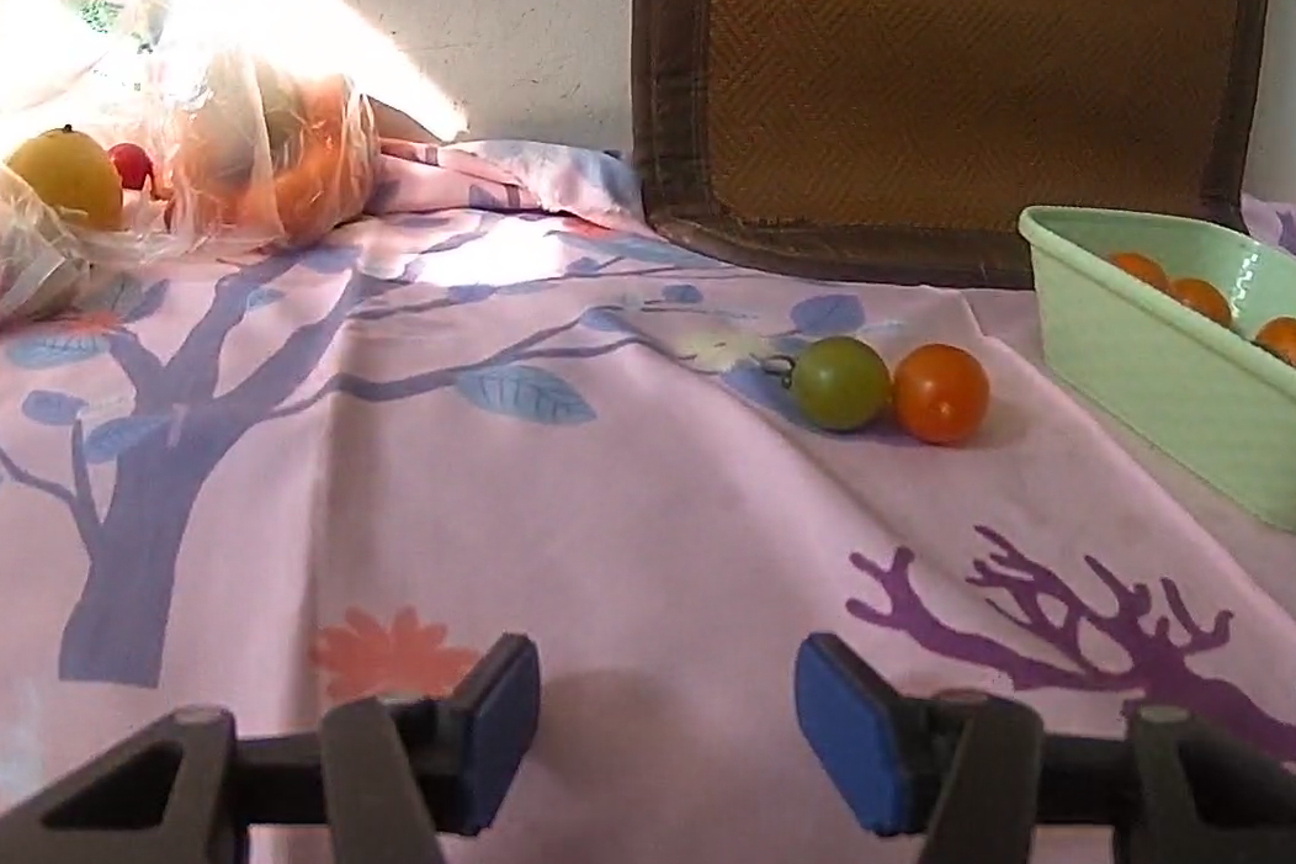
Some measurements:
Set the gripper width for the green fruit at <840, 381>: how wide is it? 2.7 cm
depth of the green fruit at <840, 381> 24.6 cm
Could you estimate how far the light green basket is from the camera? 22.9 cm
Roughly how far is the green fruit at <840, 381> from the light green basket at <1278, 443> in the actual scene? 13.4 cm
